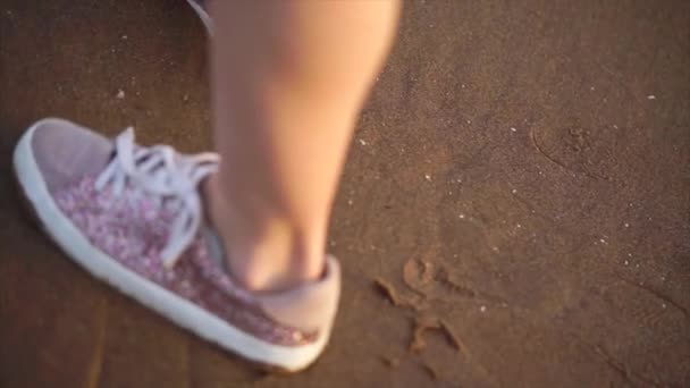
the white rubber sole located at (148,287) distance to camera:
78.6 cm.
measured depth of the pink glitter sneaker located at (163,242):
78.4 cm.
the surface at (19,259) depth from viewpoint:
80.4 cm.
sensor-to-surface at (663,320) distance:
92.3 cm.
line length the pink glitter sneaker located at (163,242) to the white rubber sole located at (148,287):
3.3 cm.
